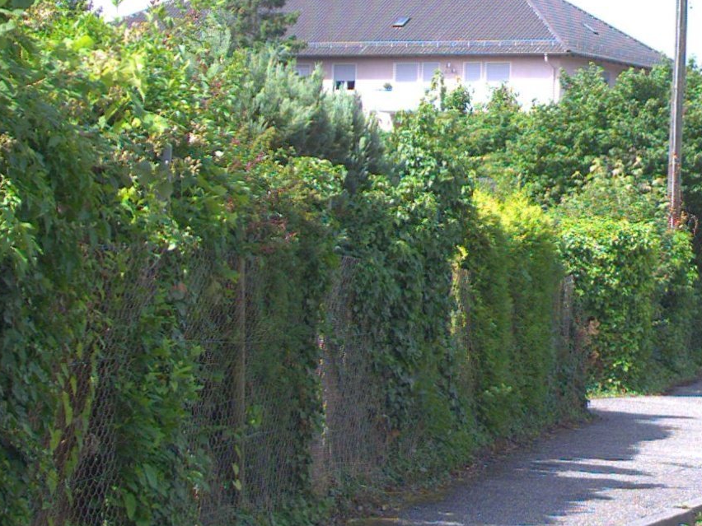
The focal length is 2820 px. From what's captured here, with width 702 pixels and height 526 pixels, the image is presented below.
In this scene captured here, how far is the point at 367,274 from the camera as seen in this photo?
1685cm

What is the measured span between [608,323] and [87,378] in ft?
66.6

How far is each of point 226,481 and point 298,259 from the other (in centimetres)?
153

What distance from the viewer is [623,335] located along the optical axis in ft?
120

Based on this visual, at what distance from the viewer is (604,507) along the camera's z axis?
19.0 meters

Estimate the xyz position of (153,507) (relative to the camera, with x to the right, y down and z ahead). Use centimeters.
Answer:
(-84, 104, 1205)

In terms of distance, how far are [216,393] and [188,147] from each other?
150 cm

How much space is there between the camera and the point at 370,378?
1669 cm

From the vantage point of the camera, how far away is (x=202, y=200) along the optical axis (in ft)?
43.1

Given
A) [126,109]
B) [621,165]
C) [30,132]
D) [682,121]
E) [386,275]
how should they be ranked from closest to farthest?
1. [30,132]
2. [126,109]
3. [386,275]
4. [621,165]
5. [682,121]

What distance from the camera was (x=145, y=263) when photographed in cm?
1184

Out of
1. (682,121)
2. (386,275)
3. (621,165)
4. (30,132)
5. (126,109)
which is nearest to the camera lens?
(30,132)

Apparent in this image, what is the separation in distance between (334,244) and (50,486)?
527 cm

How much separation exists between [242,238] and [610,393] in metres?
18.3

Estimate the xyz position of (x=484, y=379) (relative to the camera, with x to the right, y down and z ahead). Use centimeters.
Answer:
(105, 91, 2232)

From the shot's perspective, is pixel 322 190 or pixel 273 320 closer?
pixel 273 320

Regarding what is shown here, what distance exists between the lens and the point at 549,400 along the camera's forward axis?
26021 mm

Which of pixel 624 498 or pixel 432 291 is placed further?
pixel 624 498

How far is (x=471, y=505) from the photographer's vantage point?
1844 cm

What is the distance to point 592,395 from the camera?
1173 inches

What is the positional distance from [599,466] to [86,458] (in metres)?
12.2

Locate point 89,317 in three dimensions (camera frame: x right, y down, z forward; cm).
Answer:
(-95, 20, 1034)

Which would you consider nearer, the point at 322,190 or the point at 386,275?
the point at 322,190
